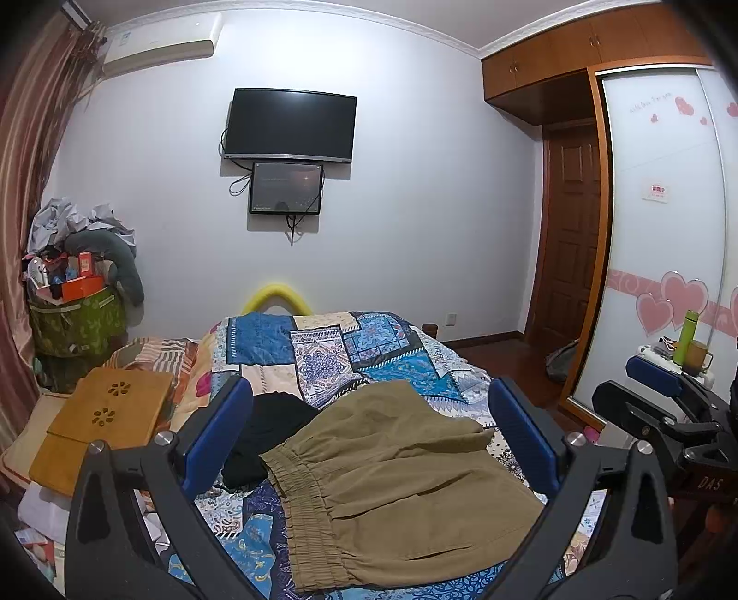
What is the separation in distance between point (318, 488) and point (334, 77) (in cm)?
188.1

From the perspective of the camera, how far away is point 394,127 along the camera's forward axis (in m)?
1.539

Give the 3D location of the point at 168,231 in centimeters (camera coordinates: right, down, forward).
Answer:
(-113.0, -36.9, 125.6)

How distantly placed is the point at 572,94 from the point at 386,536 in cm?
228.3

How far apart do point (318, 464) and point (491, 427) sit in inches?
15.95

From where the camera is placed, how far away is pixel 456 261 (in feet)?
6.406

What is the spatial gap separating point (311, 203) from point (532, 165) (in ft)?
6.345

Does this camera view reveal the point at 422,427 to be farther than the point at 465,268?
No

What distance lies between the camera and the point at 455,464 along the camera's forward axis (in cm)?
35.8

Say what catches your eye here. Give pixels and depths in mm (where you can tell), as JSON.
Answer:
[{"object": "wardrobe", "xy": [669, 231]}, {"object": "wooden lap tray", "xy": [102, 425]}, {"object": "black garment", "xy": [263, 439], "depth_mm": 493}, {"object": "cluttered green bin", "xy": [79, 319]}, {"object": "patchwork bedspread", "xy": [332, 351], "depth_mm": 852}]

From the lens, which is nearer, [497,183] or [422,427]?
[422,427]

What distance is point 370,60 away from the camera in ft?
4.418

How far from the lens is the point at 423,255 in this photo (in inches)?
72.47

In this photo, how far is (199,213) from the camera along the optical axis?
1.305 metres

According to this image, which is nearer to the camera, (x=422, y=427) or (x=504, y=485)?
(x=504, y=485)

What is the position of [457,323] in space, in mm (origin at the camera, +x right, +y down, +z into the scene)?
(669, 201, 2117)

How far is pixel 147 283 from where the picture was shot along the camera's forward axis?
126.9 centimetres

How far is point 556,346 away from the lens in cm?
195.9
